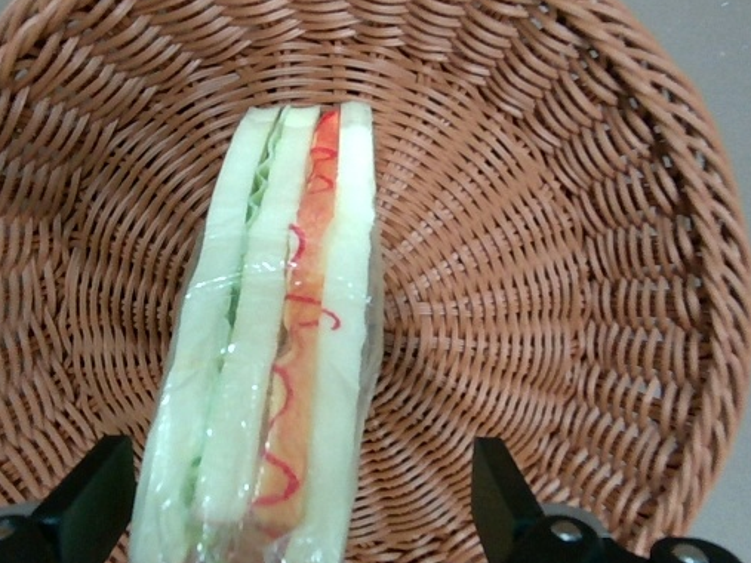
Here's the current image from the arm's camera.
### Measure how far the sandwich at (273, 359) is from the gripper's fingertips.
The separation between the fingertips and the sandwich at (273, 359) measures 1.3 in.

